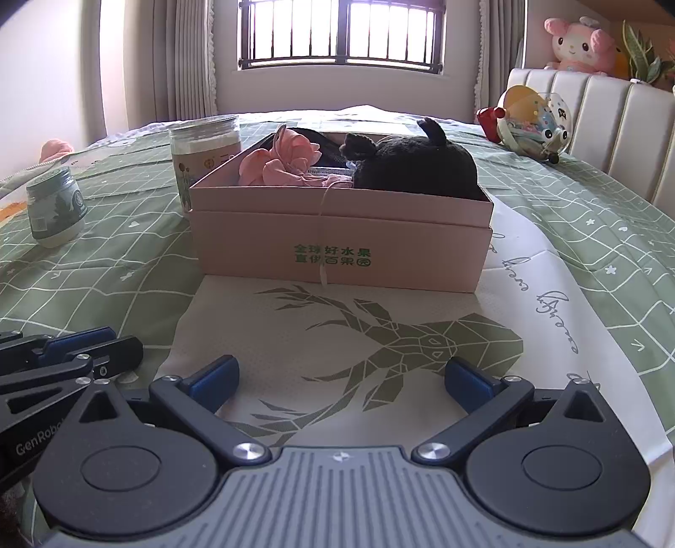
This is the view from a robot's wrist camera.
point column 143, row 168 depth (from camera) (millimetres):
473
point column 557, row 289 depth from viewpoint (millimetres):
194
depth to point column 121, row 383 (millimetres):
131
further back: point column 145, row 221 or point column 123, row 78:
point column 123, row 78
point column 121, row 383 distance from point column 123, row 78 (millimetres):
1965
